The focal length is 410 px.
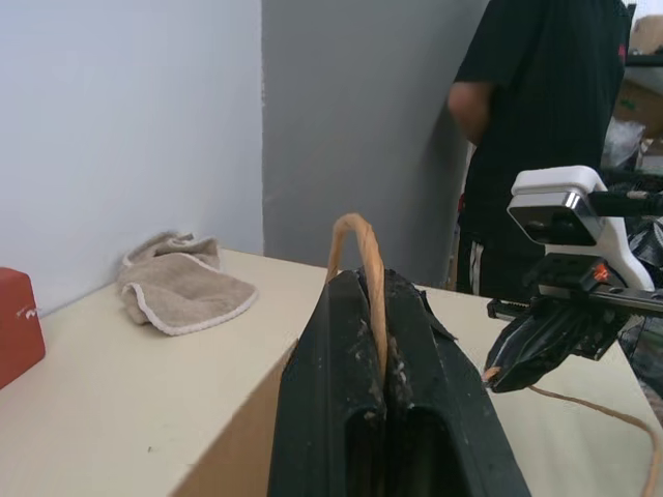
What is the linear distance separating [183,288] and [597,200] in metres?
0.577

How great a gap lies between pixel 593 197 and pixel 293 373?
0.693ft

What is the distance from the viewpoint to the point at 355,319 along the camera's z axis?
7.0 cm

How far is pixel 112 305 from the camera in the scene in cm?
63.2

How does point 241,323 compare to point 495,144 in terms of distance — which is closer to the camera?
point 241,323

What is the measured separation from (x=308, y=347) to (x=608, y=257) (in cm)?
22.2

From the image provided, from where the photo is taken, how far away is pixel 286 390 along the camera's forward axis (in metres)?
0.062

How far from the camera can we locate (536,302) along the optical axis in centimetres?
23.5

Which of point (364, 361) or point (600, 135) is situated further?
point (600, 135)

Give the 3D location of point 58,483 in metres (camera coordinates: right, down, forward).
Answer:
(-0.237, 0.201, 0.356)

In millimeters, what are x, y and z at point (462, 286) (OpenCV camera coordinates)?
(322, 85, 1015)

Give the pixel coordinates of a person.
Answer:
(549, 104)

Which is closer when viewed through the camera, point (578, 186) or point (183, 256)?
point (578, 186)

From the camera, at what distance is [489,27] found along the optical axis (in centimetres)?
79.8

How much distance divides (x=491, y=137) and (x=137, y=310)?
0.754m

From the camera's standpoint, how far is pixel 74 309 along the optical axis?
0.621 meters

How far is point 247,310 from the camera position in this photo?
0.636m

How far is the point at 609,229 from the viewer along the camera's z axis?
22.0cm
